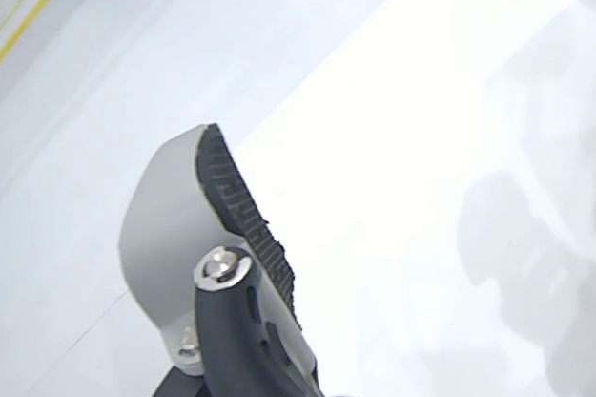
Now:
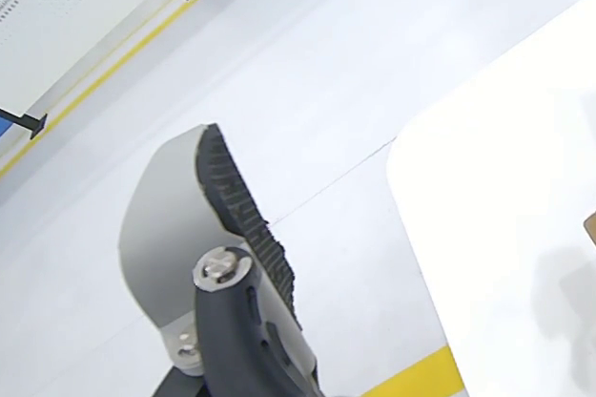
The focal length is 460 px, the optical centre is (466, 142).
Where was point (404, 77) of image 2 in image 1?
[298, 50]
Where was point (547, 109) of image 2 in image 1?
[378, 115]
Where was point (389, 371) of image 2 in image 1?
hidden
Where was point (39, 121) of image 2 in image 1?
out of view
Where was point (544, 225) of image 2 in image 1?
[384, 266]
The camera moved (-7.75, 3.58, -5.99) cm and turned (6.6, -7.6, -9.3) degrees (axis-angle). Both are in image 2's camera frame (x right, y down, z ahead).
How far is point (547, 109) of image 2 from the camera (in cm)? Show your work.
Same point in image 1: (378, 115)
Lens distortion: small
Without the rotation = (378, 115) rotated by (-6.6, 7.6, 9.3) degrees = (441, 159)
Disparity in x = 441 - 547 = -106 px
Pixels from centre = 441 - 466 = -25 px
Depth = (focal length * move right - pixels from centre * move ahead) / disparity = (460 * (-7.75) - (-25) * (-5.99)) / (-106) = (-3565 - 149.75) / (-106) = -3714.75 / (-106) = 35.0 cm
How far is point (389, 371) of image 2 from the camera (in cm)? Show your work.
Same point in image 1: hidden, so can't triangulate
Depth by eye ~ 111.6 cm
